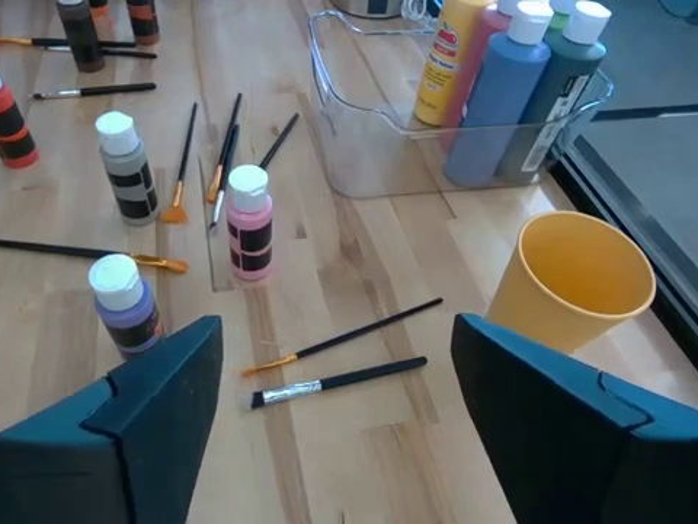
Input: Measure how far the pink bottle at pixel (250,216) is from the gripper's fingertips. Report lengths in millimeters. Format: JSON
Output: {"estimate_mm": 231}
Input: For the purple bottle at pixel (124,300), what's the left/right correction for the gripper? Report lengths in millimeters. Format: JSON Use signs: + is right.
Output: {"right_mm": -113}
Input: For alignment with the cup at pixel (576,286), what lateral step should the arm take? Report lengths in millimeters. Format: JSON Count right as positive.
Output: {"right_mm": 182}
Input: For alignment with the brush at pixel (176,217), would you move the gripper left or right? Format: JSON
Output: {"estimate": "left"}
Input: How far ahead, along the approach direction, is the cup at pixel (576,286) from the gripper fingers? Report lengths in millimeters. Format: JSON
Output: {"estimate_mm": 208}
